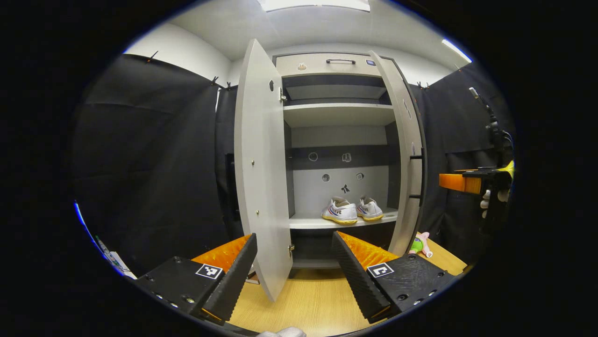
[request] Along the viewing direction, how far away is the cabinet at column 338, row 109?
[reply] Roughly 0.453 meters.
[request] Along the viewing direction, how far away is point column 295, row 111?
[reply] Roughly 0.468 meters.
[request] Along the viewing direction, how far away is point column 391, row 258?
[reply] Roughly 0.079 meters.
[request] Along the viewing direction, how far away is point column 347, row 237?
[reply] Roughly 0.129 meters.
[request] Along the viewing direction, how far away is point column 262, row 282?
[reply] Roughly 0.235 meters.
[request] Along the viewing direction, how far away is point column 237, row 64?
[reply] Roughly 1.104 meters.
